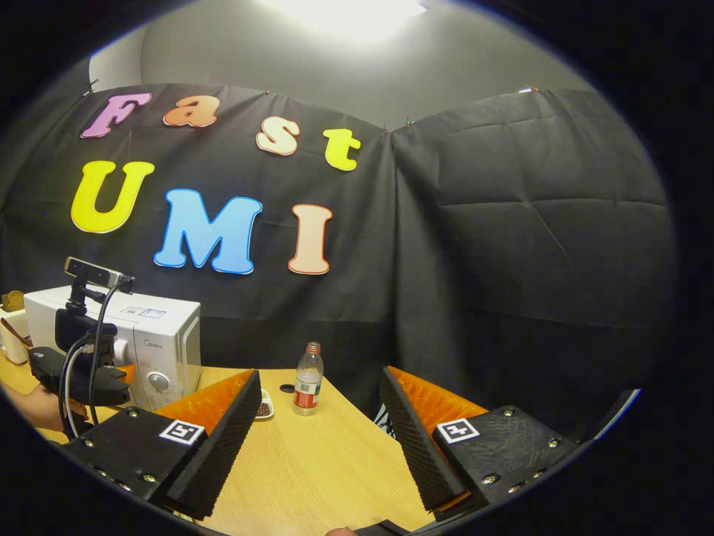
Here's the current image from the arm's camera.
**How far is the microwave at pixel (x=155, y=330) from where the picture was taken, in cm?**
It's 26.3 centimeters away.

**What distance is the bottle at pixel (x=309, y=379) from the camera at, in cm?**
Roughly 45.5 centimeters.

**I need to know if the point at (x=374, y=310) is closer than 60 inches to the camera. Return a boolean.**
True

